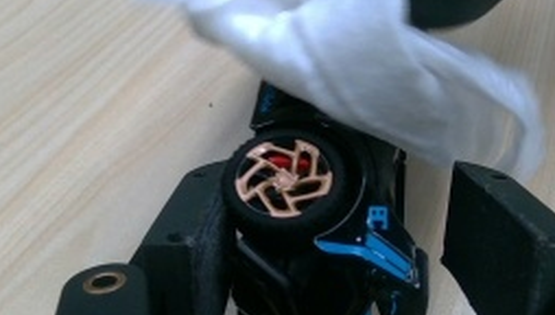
[request] Give me the range from the camera to the toy car near (320, 265). Answer in mm.
[reply] About 79 millimetres.
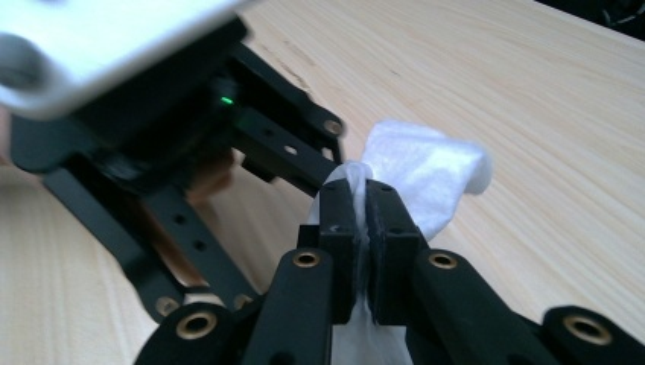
[request] Give me the range from the camera to the white wipe near (422, 172). Answer in mm.
[reply] About 114 millimetres.
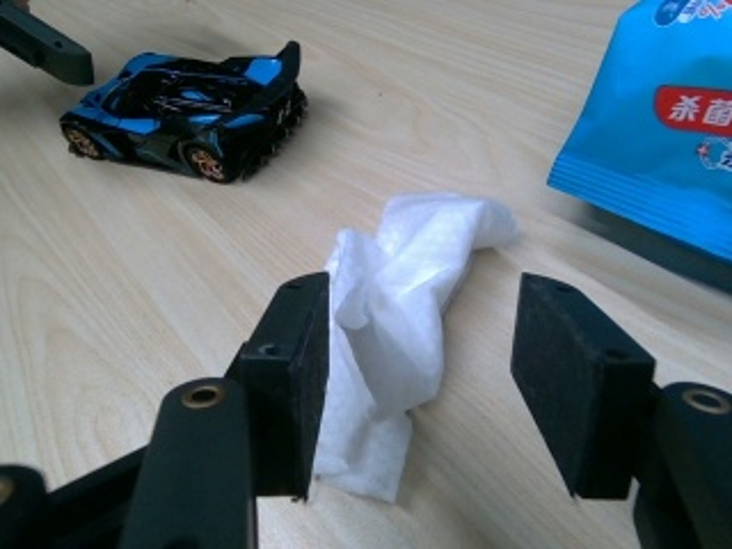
[request] Give me the range from the camera to point (280, 273). Answer in mm.
[reply] About 190 millimetres.
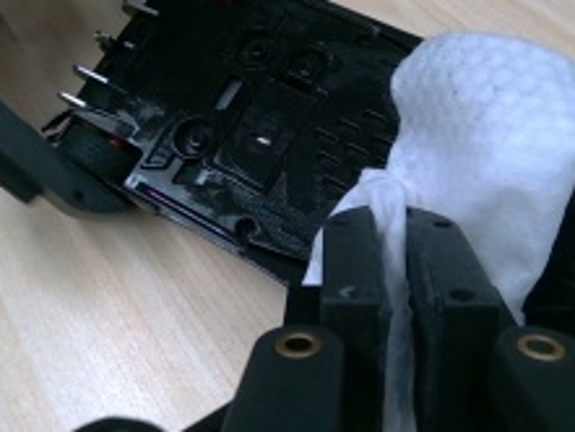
[request] Give me the range from the camera to point (537, 334). Answer in mm.
[reply] About 67 millimetres.
